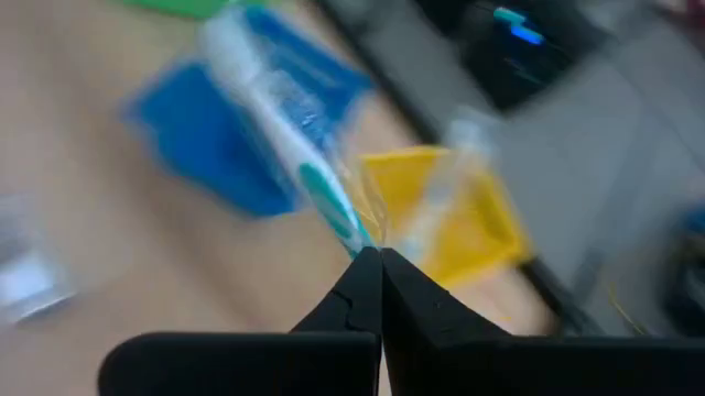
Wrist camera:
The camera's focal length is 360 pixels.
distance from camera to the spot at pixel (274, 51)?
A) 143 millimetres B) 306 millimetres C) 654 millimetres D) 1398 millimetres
B

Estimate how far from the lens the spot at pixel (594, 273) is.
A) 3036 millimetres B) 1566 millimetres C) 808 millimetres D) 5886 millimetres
B

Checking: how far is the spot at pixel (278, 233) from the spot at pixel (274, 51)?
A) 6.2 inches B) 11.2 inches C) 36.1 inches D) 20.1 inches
A

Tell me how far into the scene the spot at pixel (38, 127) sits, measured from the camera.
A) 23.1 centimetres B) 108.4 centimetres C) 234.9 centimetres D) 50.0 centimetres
A

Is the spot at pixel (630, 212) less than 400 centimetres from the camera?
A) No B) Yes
B

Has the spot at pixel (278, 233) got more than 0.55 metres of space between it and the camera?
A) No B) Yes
A

